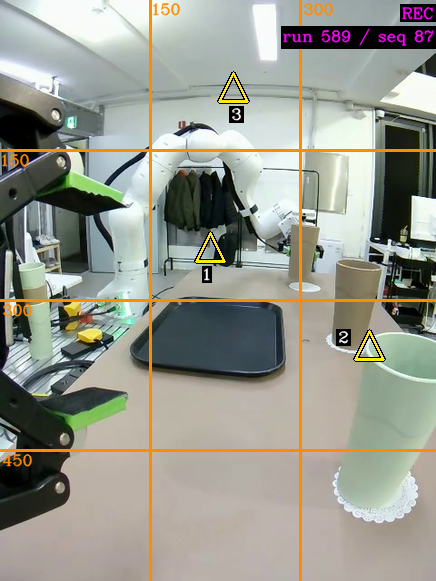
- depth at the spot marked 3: 359 cm
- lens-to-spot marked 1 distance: 453 cm
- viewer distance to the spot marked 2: 24 cm
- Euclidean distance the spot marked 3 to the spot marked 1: 219 cm
